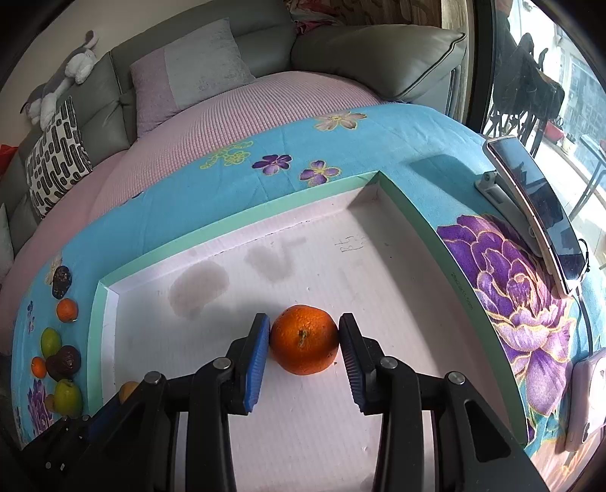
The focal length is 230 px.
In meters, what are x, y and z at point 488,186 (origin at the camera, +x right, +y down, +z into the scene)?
(0.199, -0.079, 0.179)

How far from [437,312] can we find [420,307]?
0.044ft

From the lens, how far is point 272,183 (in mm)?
236

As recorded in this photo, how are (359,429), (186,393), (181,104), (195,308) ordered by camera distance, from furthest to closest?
(181,104), (195,308), (359,429), (186,393)

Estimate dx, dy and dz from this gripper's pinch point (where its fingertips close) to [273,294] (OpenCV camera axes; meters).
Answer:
(-0.021, -0.012, 0.035)

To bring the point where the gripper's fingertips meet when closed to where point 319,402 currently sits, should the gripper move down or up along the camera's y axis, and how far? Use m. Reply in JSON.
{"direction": "down", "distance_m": 0.048}

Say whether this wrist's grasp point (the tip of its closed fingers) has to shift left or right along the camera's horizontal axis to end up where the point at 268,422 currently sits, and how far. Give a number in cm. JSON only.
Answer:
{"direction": "left", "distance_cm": 2.1}

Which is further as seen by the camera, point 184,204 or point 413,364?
point 184,204

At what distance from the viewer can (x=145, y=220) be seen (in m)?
0.25

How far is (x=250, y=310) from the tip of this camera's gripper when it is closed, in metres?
0.05

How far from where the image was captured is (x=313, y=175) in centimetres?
23.2

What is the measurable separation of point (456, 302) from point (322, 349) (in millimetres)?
92

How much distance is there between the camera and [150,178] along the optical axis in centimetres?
34.2

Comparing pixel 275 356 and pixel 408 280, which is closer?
pixel 275 356

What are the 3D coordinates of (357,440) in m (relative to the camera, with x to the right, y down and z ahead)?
(0.032, 0.104, 0.102)

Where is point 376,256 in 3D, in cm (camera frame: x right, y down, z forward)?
(5.5, -0.3, 16.6)

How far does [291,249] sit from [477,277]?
14.8cm

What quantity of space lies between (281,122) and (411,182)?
26.5cm

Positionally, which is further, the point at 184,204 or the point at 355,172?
the point at 184,204

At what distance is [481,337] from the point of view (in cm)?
10.4

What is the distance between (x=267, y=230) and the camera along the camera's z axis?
191 mm

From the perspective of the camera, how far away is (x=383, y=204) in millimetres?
186

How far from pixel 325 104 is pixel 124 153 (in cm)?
80.4

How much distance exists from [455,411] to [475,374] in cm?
8.9

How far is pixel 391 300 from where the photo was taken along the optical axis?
146mm

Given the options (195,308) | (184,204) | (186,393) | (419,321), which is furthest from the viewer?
(184,204)

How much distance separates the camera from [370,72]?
0.37 m
